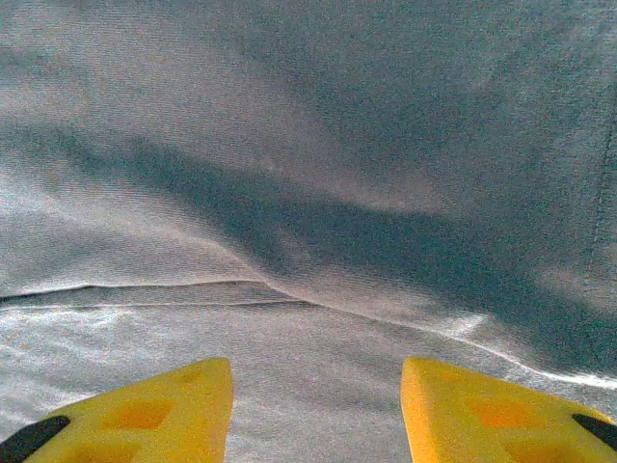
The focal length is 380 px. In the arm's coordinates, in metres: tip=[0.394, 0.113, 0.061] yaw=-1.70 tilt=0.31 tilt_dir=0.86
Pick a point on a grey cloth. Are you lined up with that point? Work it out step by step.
Grey cloth: pixel (313, 192)
Going straight down, the gripper lands at: (349, 292)
Offset right in the image ≈ -0.013 m
Offset up in the image ≈ 0.037 m
Image right, in the arm's axes = (cos(yaw), sin(yaw)) = (cos(-1.70), sin(-1.70)) = (-0.129, -0.992)
Image up, in the arm's axes = (-sin(yaw), cos(yaw)) = (0.992, -0.129)
Move = offset right * image right + offset up * image up = -0.013 * (-0.129, -0.992) + 0.037 * (0.992, -0.129) = (0.038, 0.008) m
New position = tip + move = (0.394, 0.113) + (0.038, 0.008) = (0.432, 0.121) m
Length of the move = sqrt(0.038^2 + 0.008^2) = 0.039 m
Lined up (within 0.02 m)? 0.039 >= 0.02, so no
